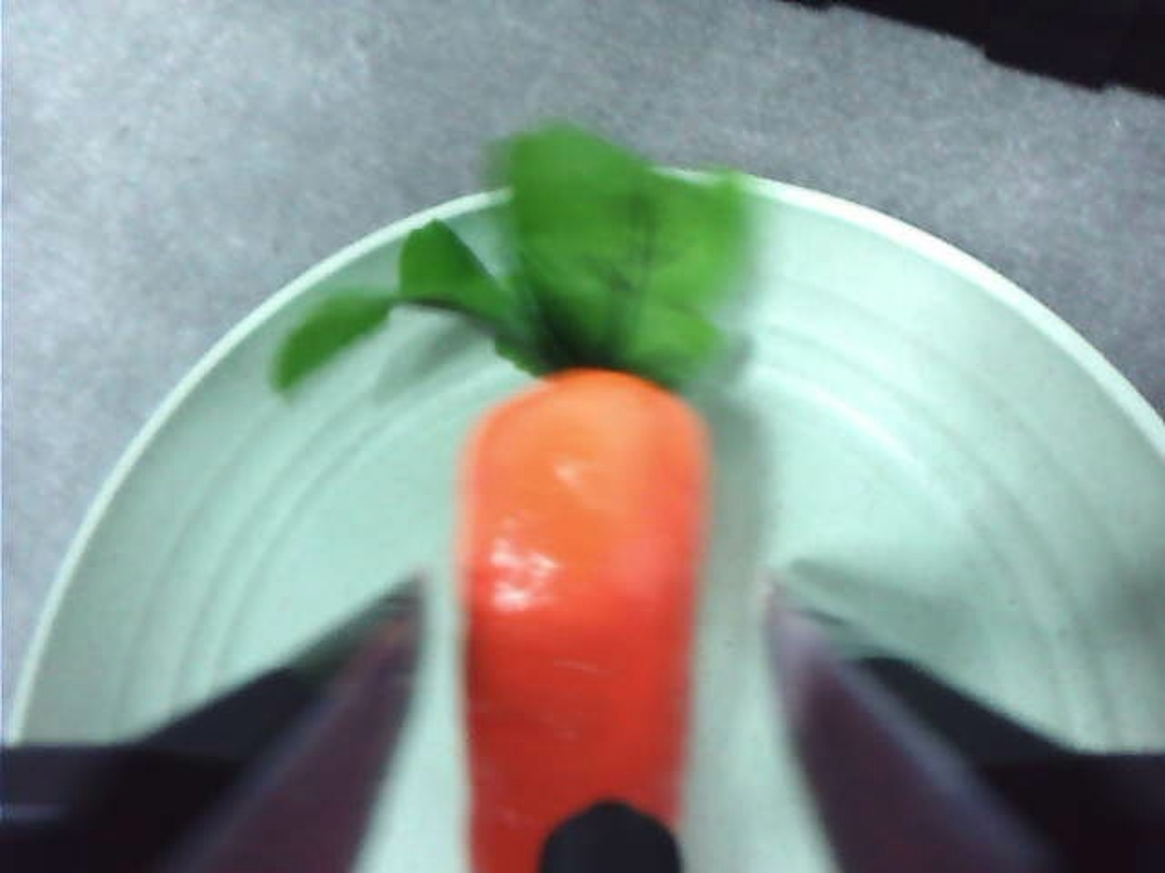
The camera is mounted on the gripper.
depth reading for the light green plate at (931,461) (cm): 14.4
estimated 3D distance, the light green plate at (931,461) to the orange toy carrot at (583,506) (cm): 6.9
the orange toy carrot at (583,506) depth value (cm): 11.1
